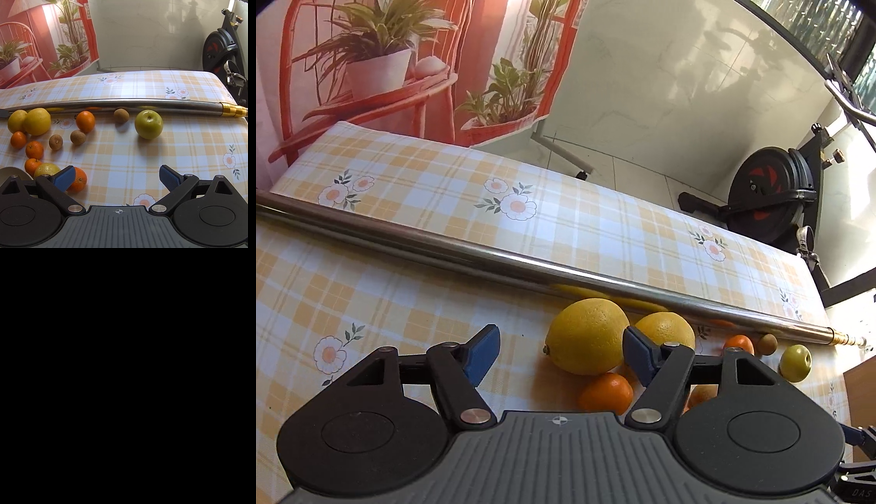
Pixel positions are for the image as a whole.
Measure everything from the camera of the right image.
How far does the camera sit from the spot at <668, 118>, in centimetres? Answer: Looking through the camera, the spot at <668, 118> is about 114.6 cm away.
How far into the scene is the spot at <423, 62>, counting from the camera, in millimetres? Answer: Measured from the camera, the spot at <423, 62> is 447 mm away.
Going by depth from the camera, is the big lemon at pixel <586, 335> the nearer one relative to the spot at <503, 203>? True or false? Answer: true
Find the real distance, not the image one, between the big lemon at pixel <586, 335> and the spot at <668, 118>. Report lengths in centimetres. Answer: Measured point to point, the big lemon at pixel <586, 335> and the spot at <668, 118> are 128.2 cm apart.
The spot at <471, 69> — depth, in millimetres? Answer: The depth of the spot at <471, 69> is 584 mm.
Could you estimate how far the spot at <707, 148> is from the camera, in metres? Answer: The estimated depth of the spot at <707, 148> from the camera is 1.234 m.
